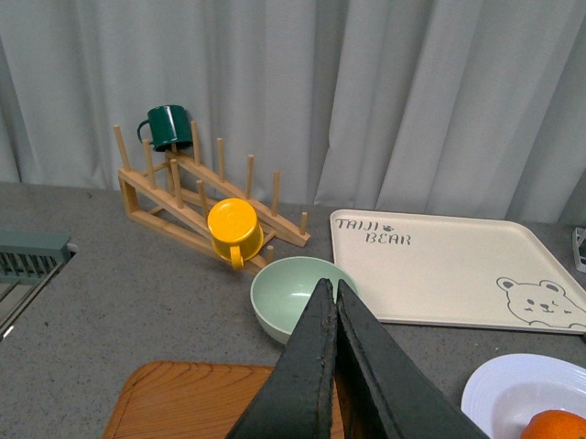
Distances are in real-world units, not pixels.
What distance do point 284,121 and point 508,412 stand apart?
52.5 centimetres

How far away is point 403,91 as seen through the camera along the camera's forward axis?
2.064 feet

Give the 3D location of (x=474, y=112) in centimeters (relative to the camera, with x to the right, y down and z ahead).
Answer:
(31.9, -19.8, 63.4)

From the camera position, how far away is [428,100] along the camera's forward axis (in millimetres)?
612

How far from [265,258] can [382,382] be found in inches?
21.00

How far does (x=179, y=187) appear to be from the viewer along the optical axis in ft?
1.826

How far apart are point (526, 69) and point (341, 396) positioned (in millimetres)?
693

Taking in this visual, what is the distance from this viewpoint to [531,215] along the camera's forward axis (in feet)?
2.499

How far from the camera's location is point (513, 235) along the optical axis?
2.337 feet

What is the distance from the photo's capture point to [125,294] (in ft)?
1.670

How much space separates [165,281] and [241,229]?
151mm

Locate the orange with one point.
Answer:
(557, 428)

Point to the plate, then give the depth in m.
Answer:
(512, 392), 0.392 m

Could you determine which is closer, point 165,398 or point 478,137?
point 165,398

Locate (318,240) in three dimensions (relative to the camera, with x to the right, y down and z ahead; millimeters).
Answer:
(46, 28, 648)

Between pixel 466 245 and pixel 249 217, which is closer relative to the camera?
pixel 249 217

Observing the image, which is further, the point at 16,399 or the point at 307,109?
the point at 307,109

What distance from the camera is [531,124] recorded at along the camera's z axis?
64.6cm

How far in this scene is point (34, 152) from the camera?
70.6cm
